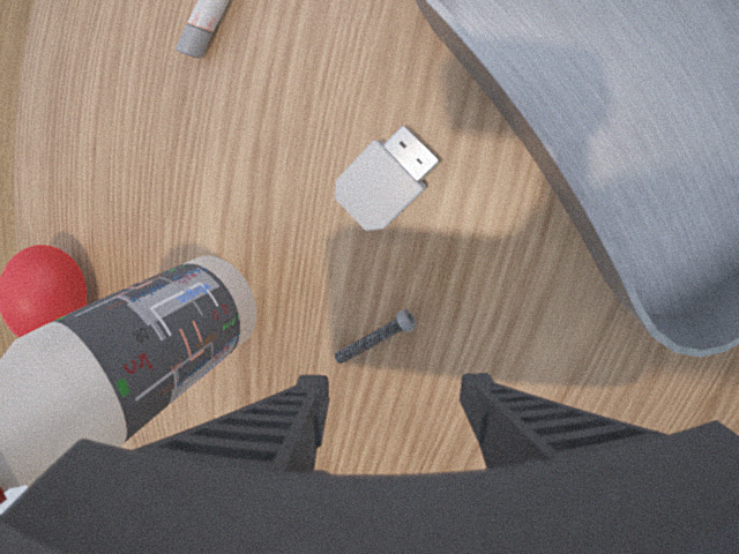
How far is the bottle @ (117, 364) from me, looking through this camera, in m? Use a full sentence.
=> In camera coordinates, the bottle @ (117, 364) has a depth of 0.10 m.
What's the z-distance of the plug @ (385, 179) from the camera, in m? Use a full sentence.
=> In this image, the depth of the plug @ (385, 179) is roughly 0.13 m.
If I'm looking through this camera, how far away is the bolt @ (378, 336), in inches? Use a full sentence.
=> The camera is separated from the bolt @ (378, 336) by 6 in.
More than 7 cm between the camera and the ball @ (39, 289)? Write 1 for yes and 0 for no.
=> 1
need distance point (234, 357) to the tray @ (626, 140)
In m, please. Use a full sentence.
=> A straight line from point (234, 357) to the tray @ (626, 140) would be 0.21 m long.
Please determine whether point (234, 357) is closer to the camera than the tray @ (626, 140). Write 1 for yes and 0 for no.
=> 0
